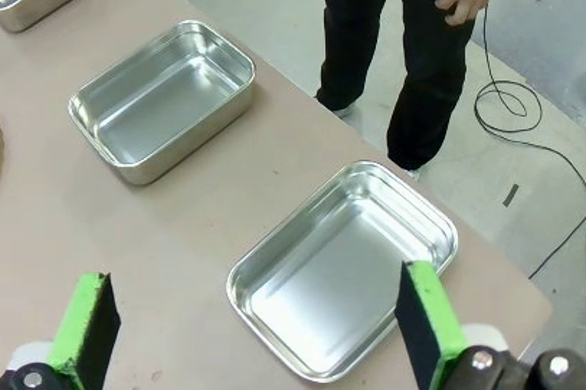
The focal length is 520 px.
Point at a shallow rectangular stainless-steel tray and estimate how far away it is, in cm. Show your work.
Pixel: (317, 288)
Edges: (266, 344), (417, 193)
Span in the image = sqrt((417 - 266)^2 + (344 - 193)^2) = 214 px
Physical span: about 18.4 cm
Depth = focal length * physical span / span in the image = 520 * 18.4 / 214 = 44.7 cm
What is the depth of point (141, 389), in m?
0.417
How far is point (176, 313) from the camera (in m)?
0.455
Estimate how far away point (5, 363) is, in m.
0.438
